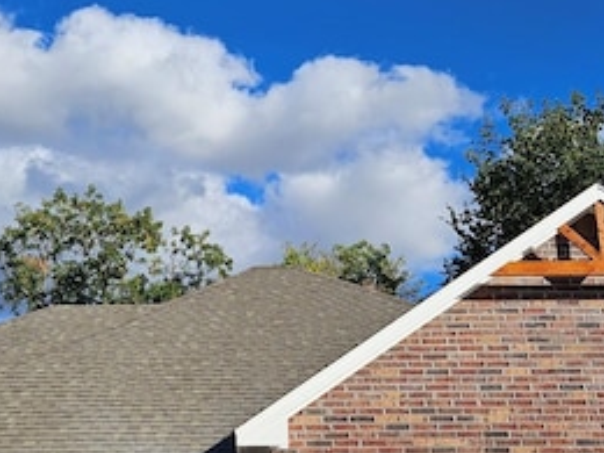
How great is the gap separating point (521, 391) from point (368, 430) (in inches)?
65.3

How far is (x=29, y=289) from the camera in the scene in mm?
34039

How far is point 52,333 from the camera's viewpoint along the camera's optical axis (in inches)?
602

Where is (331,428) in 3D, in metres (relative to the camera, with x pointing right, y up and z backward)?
(0.29, -2.07, -9.27)

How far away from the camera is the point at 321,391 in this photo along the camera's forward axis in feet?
30.7

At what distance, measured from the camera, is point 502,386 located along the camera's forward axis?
31.3 feet

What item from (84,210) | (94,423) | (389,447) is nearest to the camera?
(389,447)

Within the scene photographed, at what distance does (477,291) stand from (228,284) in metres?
8.04

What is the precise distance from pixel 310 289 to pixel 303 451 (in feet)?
25.9

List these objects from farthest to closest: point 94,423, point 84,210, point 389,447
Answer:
point 84,210 > point 94,423 > point 389,447

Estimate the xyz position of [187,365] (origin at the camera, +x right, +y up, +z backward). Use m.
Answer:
(-1.70, -2.06, -13.20)

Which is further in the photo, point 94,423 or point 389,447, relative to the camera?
point 94,423

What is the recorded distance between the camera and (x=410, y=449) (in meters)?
9.25

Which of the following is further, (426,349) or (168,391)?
(168,391)

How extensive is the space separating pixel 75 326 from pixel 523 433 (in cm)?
888

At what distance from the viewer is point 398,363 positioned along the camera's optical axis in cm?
954

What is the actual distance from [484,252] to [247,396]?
18.8 m

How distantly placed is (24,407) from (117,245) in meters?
22.9

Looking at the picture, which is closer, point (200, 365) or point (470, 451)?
point (470, 451)

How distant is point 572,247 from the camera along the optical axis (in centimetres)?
1027

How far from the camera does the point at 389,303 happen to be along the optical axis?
16.9 meters

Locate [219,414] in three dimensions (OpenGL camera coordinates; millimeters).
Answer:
(-1067, -2422, -11561)

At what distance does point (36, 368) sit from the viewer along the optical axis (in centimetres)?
1319
